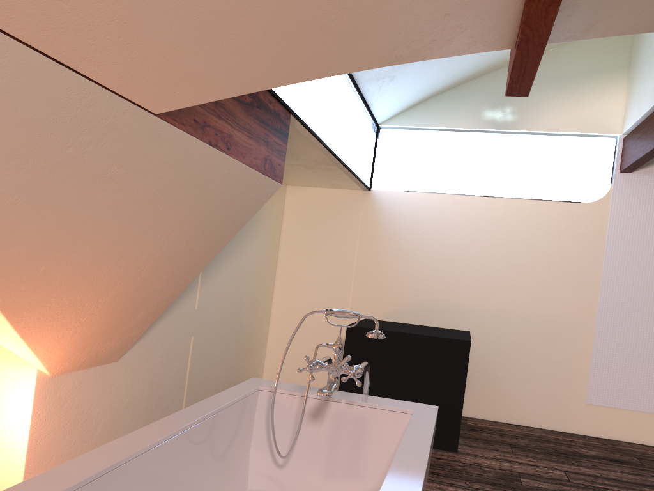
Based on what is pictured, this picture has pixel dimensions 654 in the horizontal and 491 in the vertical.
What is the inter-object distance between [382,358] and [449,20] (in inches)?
103

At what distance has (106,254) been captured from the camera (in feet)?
6.75

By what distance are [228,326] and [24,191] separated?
9.87ft

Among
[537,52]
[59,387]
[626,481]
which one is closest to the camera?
[537,52]

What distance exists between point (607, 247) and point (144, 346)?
3.72 m

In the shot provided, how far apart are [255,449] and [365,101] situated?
311 centimetres

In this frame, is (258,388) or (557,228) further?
(557,228)

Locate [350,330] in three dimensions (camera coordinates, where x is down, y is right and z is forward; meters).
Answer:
(0.44, 0.17, 4.05)

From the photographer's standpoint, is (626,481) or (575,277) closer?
(626,481)

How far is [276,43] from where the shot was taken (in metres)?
1.56

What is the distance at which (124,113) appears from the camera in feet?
5.11

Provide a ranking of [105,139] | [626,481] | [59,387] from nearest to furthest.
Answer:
[105,139] < [59,387] < [626,481]

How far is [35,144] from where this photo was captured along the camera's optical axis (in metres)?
1.40

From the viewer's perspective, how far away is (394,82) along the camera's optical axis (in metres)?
4.45

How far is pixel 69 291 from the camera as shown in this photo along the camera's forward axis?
2.07m

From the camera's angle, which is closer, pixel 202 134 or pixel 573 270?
pixel 202 134

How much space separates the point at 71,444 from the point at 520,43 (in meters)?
2.65

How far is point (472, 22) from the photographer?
1.86 m

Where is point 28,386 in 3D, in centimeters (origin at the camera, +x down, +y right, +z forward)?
(51, -129, 245)

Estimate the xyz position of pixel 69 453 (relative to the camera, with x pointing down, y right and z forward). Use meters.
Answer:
(0.90, -1.25, 2.75)

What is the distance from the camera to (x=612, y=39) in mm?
4800

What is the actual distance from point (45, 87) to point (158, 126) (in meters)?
0.44

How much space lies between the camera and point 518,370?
485cm
